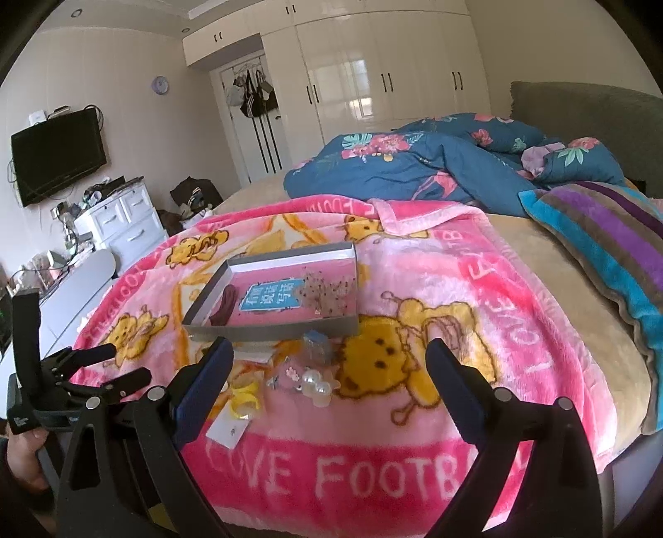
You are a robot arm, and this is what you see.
Point (355, 128) is at a depth of 2.41 meters.
Of the pair point (341, 125) and point (182, 341), the one farther out is point (341, 125).
Point (255, 121) sits 2.94 meters from the camera.
The distance between the camera and point (297, 139) comes out to 2.54 meters.
Comparing how far point (252, 380) and point (127, 258) are from the camera, the farther is point (127, 258).
